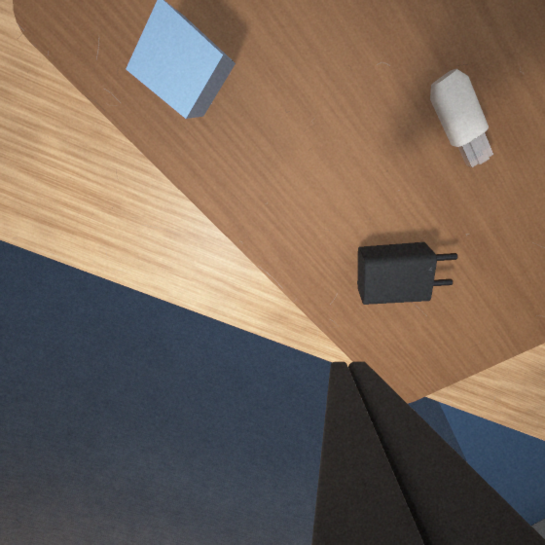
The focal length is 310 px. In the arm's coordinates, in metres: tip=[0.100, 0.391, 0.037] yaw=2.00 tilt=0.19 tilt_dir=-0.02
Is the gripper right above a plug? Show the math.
Plug: pixel (398, 272)
Going straight down, the gripper lands at: (319, 229)
Gap right in the picture ≈ 0.049 m
Gap up in the picture ≈ -0.019 m
Picture right, in the arm's axes = (cos(yaw), sin(yaw)) = (cos(2.00), sin(2.00)) = (-0.416, 0.909)
Picture up, in the arm's axes = (-sin(yaw), cos(yaw)) = (-0.909, -0.416)
Move = gap right × picture right + gap up × picture up = 0.049 × (-0.416, 0.909) + (-0.019) × (-0.909, -0.416) = (-0.003, 0.052) m
Goal = tip + move = (0.100, 0.391) + (-0.003, 0.052) = (0.097, 0.443) m
Distance to move = √((-0.003)² + 0.052²) = 0.052 m
Lined up (within 0.02 m)? 0.052 ≥ 0.02, so no
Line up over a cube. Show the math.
Cube: pixel (179, 61)
Going straight down, the gripper lands at: (319, 229)
Gap right in the picture ≈ -0.071 m
Gap up in the picture ≈ 0.090 m
Picture right, in the arm's axes = (cos(yaw), sin(yaw)) = (cos(2.00), sin(2.00)) = (-0.416, 0.909)
Picture up, in the arm's axes = (-sin(yaw), cos(yaw)) = (-0.909, -0.416)
Move = gap right × picture right + gap up × picture up = -0.071 × (-0.416, 0.909) + 0.090 × (-0.909, -0.416) = (-0.052, -0.102) m
Goal = tip + move = (0.100, 0.391) + (-0.052, -0.102) = (0.048, 0.289) m
Distance to move = √((-0.052)² + (-0.102)²) = 0.114 m
Already lined up (within 0.02 m)? 0.114 ≥ 0.02, so no
